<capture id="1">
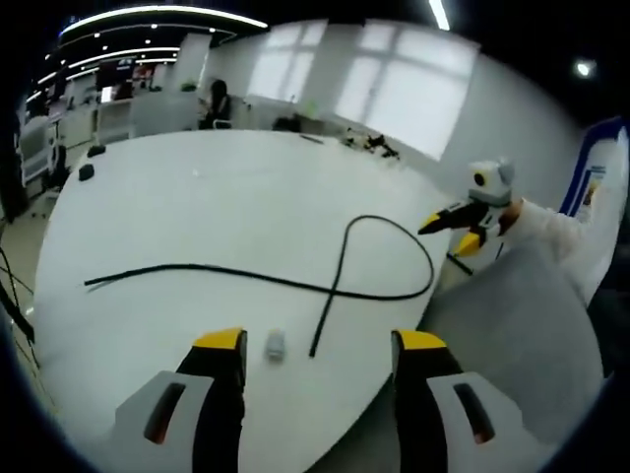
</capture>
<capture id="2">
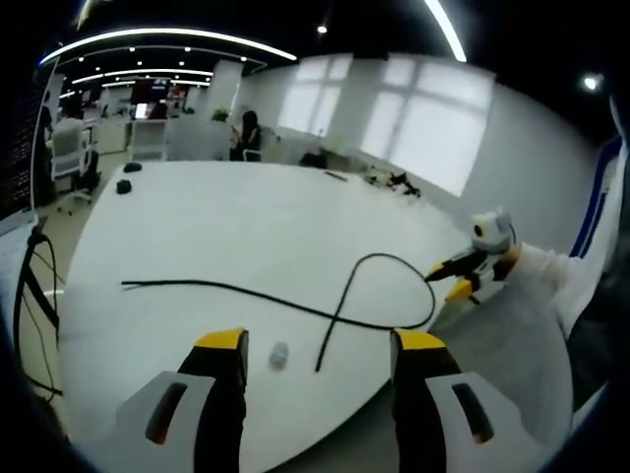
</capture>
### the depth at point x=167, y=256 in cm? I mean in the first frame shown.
Depth: 26.0 centimeters.

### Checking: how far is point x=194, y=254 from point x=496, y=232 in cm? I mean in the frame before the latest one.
About 47.0 centimeters.

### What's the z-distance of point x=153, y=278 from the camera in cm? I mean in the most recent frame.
Estimated at 28.0 centimeters.

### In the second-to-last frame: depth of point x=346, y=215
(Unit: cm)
Close to 53.7 centimeters.

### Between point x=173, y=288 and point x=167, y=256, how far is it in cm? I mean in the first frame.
Best guess: 6.3 centimeters.

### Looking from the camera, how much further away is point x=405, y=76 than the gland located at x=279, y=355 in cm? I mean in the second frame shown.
It's 173.3 centimeters deeper.

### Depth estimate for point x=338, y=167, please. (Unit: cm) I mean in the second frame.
Somewhere near 250.4 centimeters.

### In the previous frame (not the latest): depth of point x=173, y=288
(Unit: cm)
Estimated at 22.6 centimeters.

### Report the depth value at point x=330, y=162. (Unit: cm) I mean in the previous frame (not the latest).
Roughly 93.3 centimeters.

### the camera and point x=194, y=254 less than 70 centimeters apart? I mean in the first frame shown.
yes

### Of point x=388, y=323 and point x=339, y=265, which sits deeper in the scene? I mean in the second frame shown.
I'd go with point x=339, y=265.

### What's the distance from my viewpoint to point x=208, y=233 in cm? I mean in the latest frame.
Roughly 44.8 centimeters.

